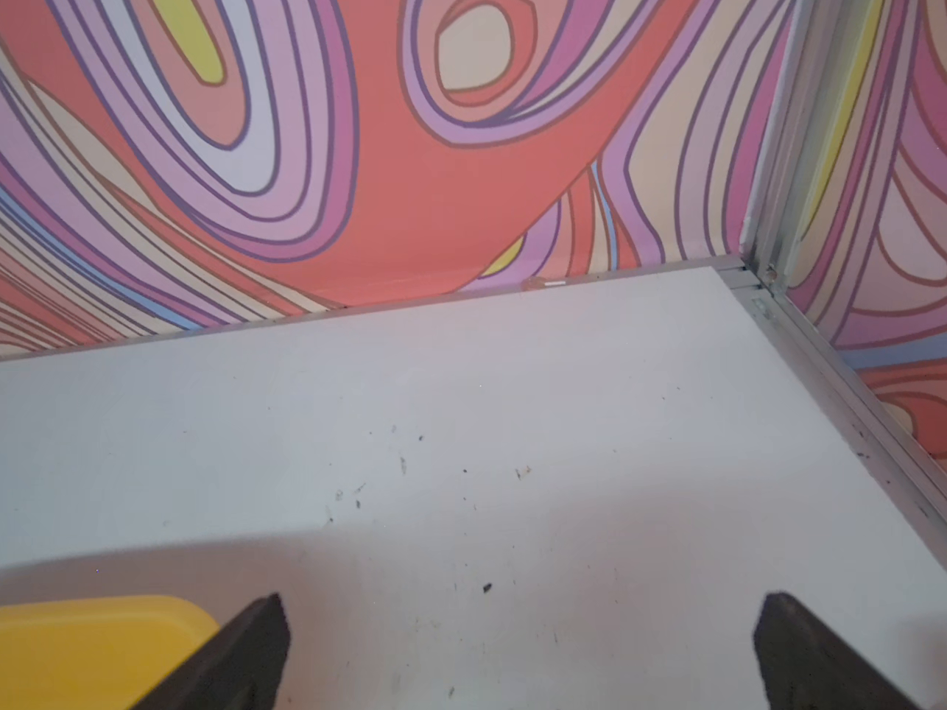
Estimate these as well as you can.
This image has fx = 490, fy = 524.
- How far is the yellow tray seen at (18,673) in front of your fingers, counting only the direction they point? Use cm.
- 6.0 cm
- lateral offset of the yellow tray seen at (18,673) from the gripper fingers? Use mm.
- 211 mm to the left
